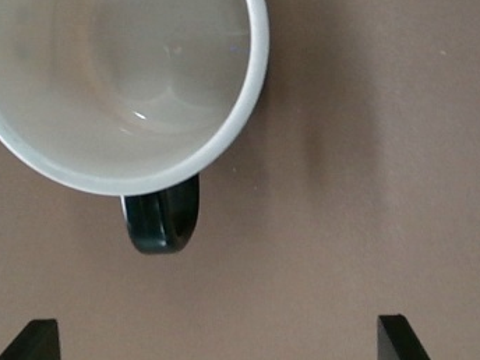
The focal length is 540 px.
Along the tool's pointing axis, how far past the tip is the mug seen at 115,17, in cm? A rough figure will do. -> 9
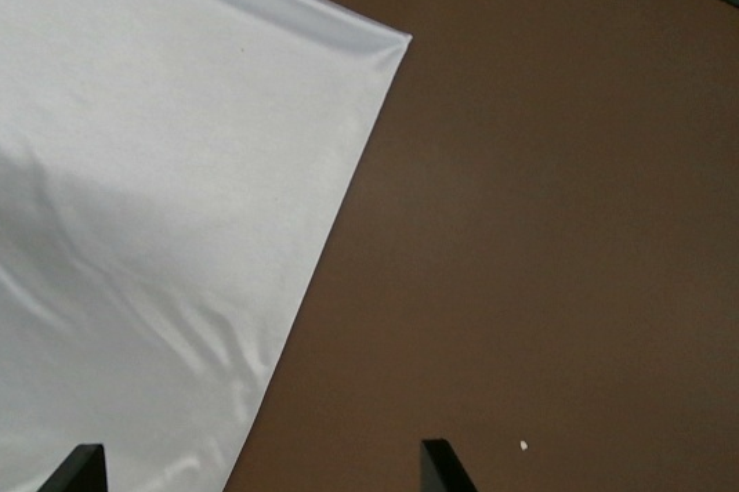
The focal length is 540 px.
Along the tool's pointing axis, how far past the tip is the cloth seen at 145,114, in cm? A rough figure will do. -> 39
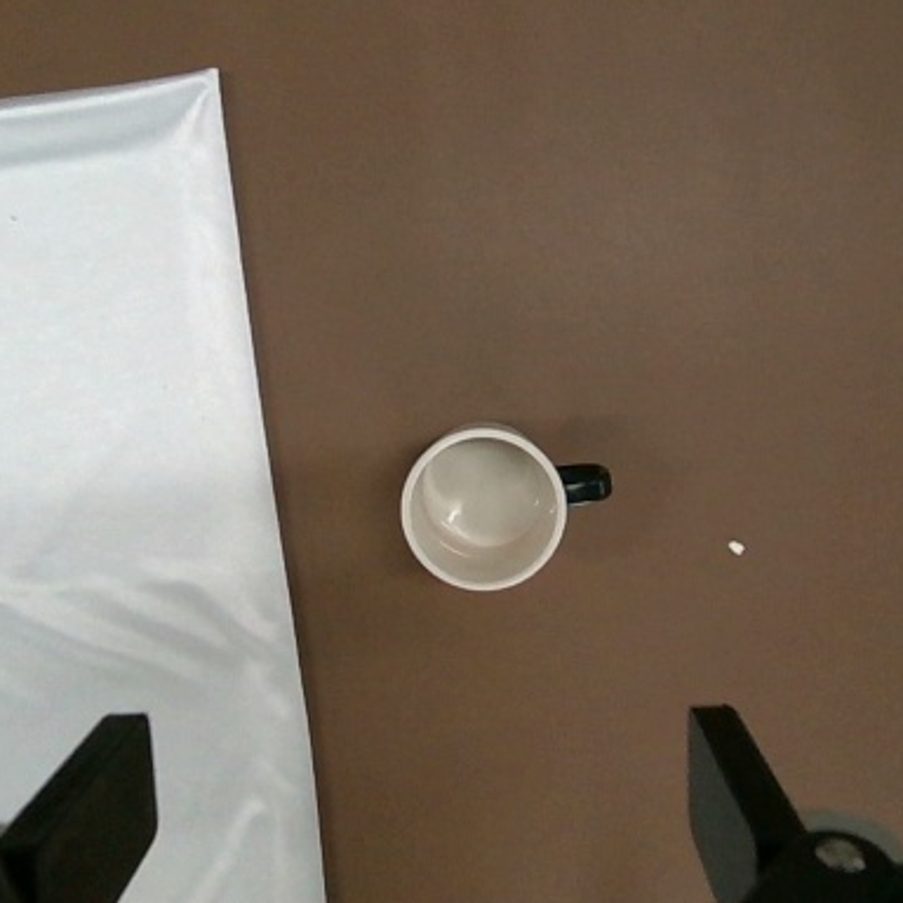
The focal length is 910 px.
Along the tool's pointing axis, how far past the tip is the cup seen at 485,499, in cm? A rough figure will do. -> 44
